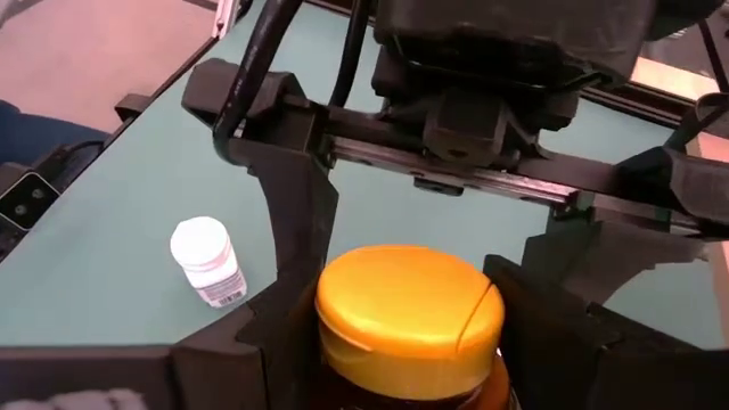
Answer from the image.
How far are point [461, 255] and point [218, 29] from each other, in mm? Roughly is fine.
I get 451 mm.
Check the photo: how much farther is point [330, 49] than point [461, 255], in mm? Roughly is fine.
137 mm behind.
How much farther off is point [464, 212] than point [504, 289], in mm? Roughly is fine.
Point [464, 212] is farther by 320 mm.
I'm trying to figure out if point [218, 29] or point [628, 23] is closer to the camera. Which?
Point [628, 23] is closer to the camera.
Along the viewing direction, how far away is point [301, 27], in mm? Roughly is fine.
Around 535 mm.
